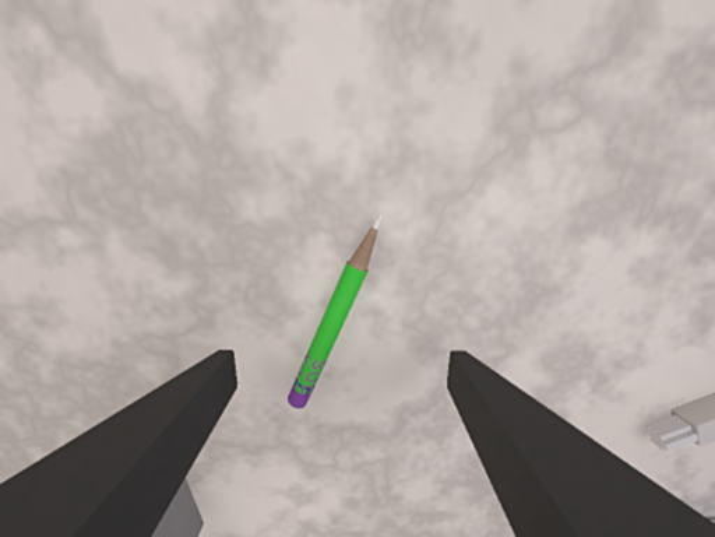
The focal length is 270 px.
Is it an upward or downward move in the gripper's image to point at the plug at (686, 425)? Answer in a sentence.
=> For the jaws to point directly at the plug at (686, 425), the camera frame direction is down.
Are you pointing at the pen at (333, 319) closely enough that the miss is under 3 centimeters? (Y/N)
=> Y
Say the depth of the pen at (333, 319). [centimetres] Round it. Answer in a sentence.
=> From where the picture was taken, the pen at (333, 319) is about 11 centimeters away.
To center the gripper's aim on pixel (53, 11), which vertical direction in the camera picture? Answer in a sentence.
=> To line up on pixel (53, 11), the camera view shows the gripper should go up.
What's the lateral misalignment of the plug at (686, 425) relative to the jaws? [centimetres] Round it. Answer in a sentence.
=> The left/right gap between the gripper fingers and the plug at (686, 425) measures 17 centimeters to the right.
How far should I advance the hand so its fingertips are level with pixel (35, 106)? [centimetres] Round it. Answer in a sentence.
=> The approach-axis offset between the TCP and pixel (35, 106) is 1 centimeter.
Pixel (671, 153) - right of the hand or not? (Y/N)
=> Y
